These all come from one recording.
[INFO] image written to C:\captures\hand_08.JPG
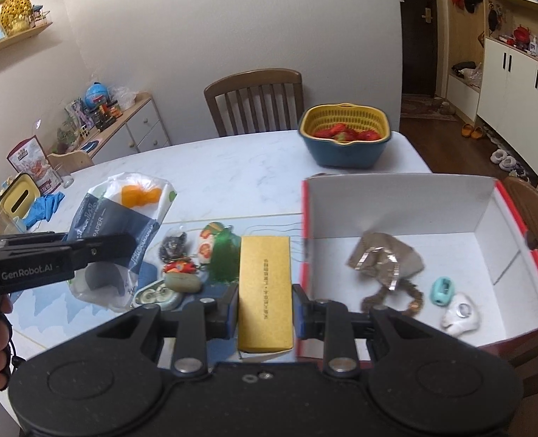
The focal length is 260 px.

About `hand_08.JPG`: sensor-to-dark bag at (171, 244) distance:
0.383 metres
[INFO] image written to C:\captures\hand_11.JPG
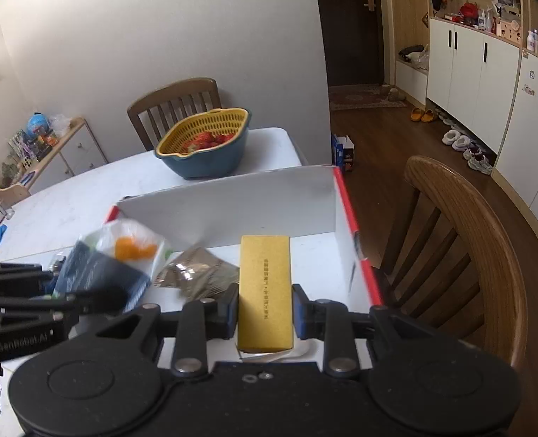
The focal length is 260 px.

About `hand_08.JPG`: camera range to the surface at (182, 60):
1.073 metres
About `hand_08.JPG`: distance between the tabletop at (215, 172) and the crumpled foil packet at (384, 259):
0.406 metres
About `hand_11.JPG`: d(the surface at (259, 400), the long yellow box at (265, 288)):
0.085 metres
